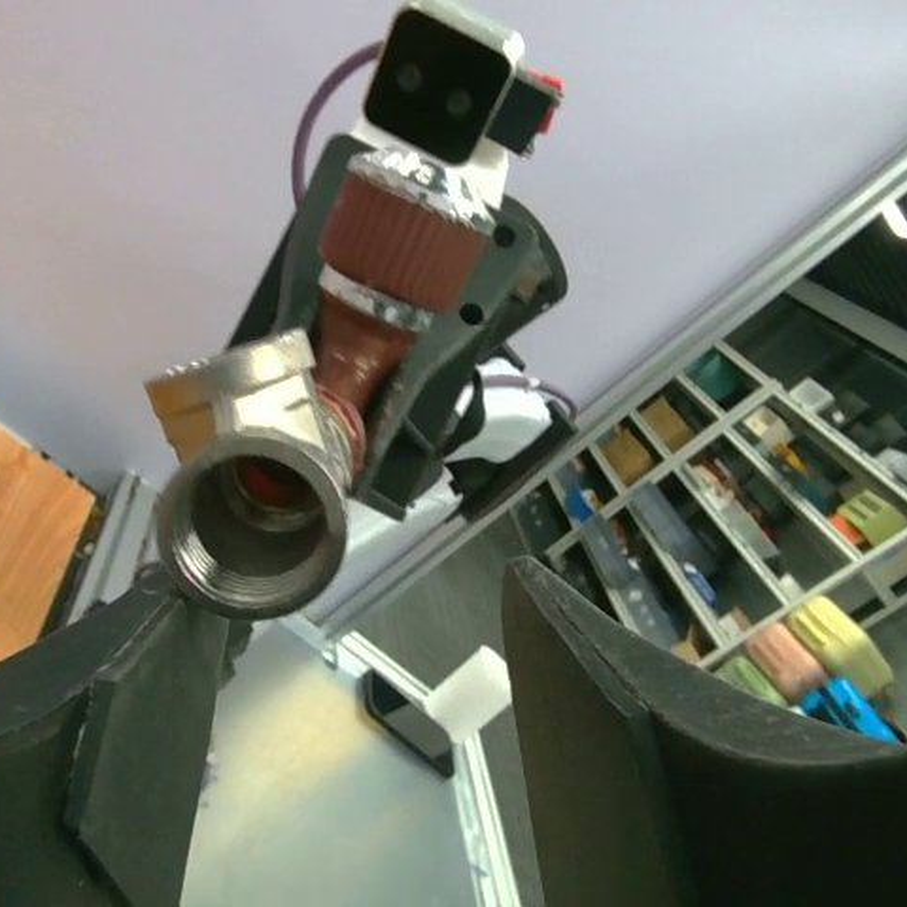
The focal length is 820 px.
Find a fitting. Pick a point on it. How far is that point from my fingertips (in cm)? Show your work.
Where the fingertips would meet: at (363, 563), depth: about 14.9 cm
Fitting: at (250, 518), depth: about 11.9 cm
Ahead = object depth - fingertip depth = 11.9 - 14.9 = -3.0 cm
Right of the fingertips: about -1.6 cm
Down from the fingertips: about -1.0 cm
Straight-line distance = sqrt(ahead^2 + right^2 + down^2) = sqrt((-3.0)^2 + (-1.6)^2 + (-1.0)^2) = 3.5 cm
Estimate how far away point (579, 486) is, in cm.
545.3
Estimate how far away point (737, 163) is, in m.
0.749
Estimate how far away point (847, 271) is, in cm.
500.9
